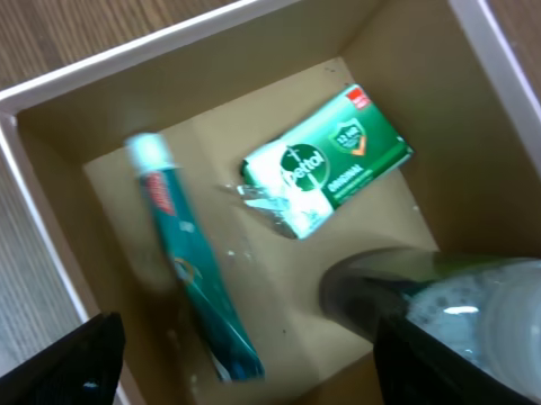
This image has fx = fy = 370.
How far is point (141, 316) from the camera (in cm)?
18.6
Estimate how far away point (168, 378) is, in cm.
18.2
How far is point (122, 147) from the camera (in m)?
0.218
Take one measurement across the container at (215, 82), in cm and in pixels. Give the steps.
True size ≈ 18.8 cm
Opposite edges: (63, 279), (528, 86)
Size in pixels = √((528 - 63)² + (279 - 86)²) = 503 px
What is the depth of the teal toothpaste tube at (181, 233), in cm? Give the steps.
True size ≈ 14.7 cm
Opposite edges: (139, 135), (244, 380)
Size in pixels = √((244 - 139)² + (380 - 135)²) = 267 px
Depth = focal length × true size / size in pixels = 370 × 14.7 / 267 = 20.4 cm
